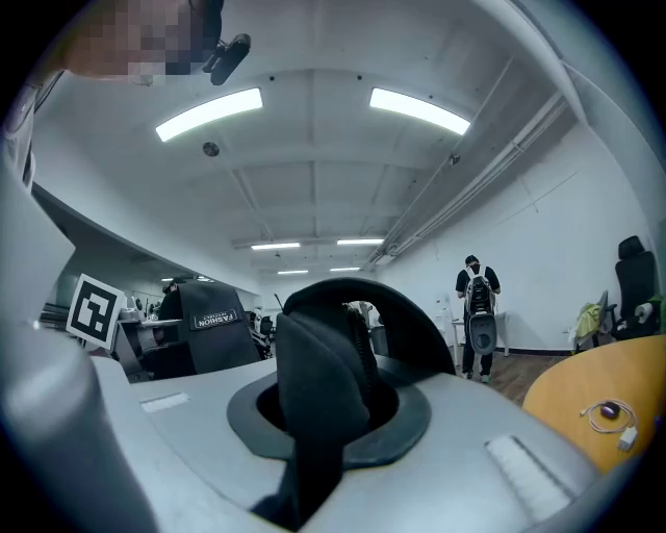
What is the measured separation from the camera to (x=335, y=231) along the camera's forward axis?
5008 mm

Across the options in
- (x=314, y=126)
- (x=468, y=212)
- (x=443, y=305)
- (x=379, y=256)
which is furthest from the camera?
(x=379, y=256)

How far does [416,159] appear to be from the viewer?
2578 millimetres

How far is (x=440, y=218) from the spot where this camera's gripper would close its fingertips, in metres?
3.678

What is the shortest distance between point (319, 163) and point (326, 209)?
1246 mm

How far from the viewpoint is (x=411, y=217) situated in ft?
13.531

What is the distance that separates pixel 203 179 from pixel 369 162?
11.209 feet

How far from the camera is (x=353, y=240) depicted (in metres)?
3.902

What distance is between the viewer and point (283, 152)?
2320mm

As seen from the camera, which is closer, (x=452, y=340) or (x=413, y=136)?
(x=413, y=136)

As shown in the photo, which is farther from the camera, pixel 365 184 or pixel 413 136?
pixel 365 184

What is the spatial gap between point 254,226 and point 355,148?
339.4 cm

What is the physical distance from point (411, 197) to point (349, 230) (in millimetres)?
2132

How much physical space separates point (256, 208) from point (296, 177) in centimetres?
137.9

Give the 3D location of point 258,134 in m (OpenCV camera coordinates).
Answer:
(-1.181, -2.134, 1.931)

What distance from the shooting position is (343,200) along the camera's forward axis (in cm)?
375.3

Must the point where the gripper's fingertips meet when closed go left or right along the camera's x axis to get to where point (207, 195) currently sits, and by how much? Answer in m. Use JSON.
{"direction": "left", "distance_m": 2.843}

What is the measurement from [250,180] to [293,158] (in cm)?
110.6

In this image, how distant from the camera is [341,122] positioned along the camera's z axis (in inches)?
75.64

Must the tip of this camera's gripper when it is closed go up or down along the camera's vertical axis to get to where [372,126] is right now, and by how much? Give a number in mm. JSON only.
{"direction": "up", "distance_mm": 2345}

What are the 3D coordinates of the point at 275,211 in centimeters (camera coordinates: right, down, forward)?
(-144.6, -142.4, 372.0)

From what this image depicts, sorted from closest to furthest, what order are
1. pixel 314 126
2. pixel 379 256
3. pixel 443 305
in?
pixel 314 126
pixel 443 305
pixel 379 256

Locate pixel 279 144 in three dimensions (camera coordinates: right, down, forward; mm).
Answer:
(-894, -2092, 2175)

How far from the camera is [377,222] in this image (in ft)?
15.240

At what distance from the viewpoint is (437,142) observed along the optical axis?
215.3 cm

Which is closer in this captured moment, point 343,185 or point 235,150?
point 235,150

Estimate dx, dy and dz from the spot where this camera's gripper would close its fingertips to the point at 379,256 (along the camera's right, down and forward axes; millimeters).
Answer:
(1679, -467, 5375)
